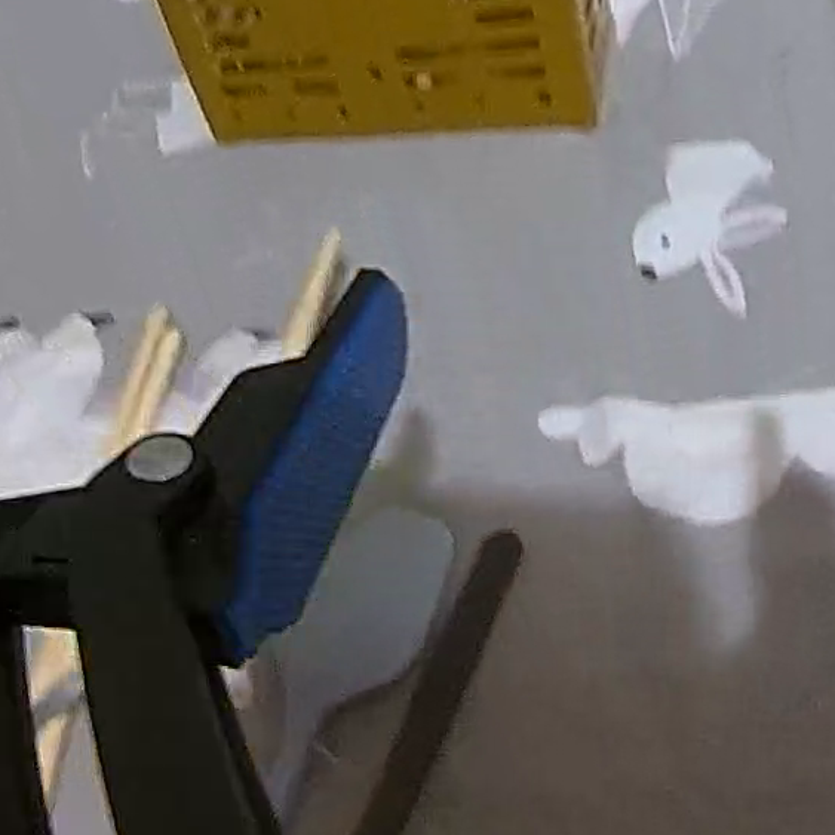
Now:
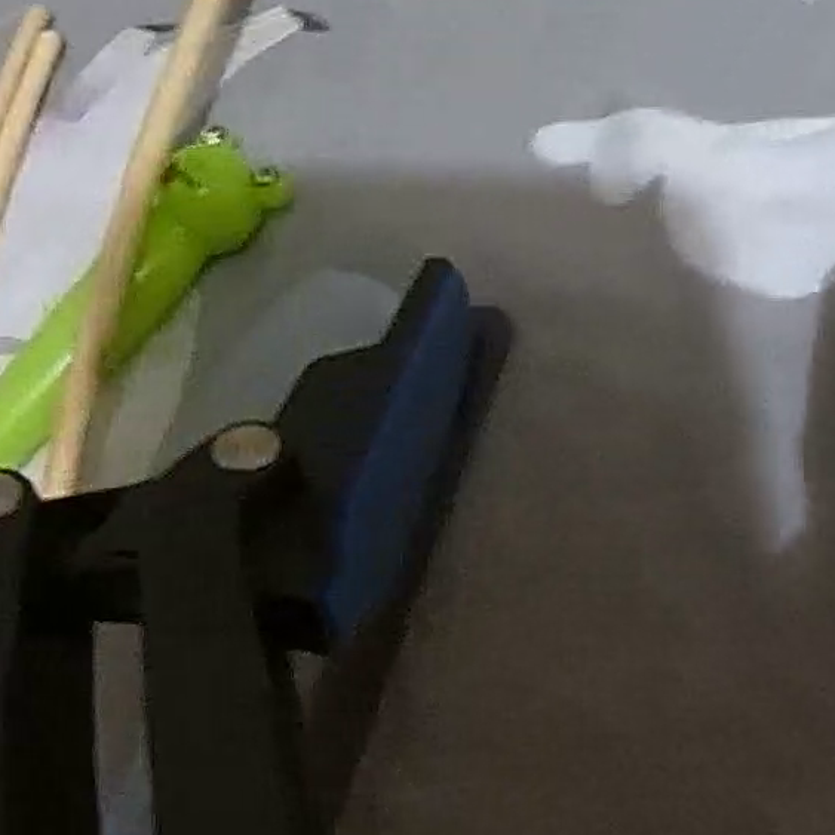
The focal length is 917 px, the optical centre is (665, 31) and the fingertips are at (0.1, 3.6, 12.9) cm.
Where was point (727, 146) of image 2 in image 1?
[675, 421]
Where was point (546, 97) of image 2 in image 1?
[546, 389]
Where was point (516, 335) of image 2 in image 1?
[522, 552]
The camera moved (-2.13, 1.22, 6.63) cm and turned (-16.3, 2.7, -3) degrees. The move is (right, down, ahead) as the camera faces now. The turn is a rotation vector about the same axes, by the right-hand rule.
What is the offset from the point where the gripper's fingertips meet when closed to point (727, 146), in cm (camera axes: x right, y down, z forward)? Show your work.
In image 1: (675, 421)
Lens distortion: significant, but it mostly cancels in the depth
Corrected for the turn = (675, 421) rotated by (16.3, -2.7, 3) degrees = (620, 139)
Shift in x = 620 - 727 = -107 px
Pixels from centre = 620 - 665 = -45 px
Depth = (focal length * move right - pixels from centre * move ahead) / shift = (917 * (-2.13) - (-45) * 6.63) / (-107) = (-1953.21 - (-298.35)) / (-107) = -1654.86 / (-107) = 15.5 cm
Right of the camera = (x - centre x) * depth / focal length = (727 - 665) * 15.5 / 917 = 1.0 cm
Down from the camera = (y - centre y) * depth / focal length = (146 - 31) * 15.5 / 917 = 1.9 cm
From the fingertips = (right, down, depth) - fingertips = (1.0, 1.9, 15.5) - (0.1, 3.6, 12.9) = (0.9, -1.7, 2.6) cm
Would closing now pinch that exact spot? no
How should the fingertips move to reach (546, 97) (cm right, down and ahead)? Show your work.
In image 1: (546, 389)
Lens distortion: too large to triangulate
Depth by eye: about 15.9 cm
Right of the camera = (x - centre x) * depth / focal length = (546 - 665) * 15.9 / 917 = -2.1 cm
Down from the camera = (y - centre y) * depth / focal length = (97 - 31) * 15.9 / 917 = 1.1 cm
From the fingertips = (right, down, depth) - fingertips = (-2.1, 1.1, 15.9) - (0.1, 3.6, 12.9) = (-2.2, -2.5, 3.0) cm
Would closing now pinch that exact spot? no
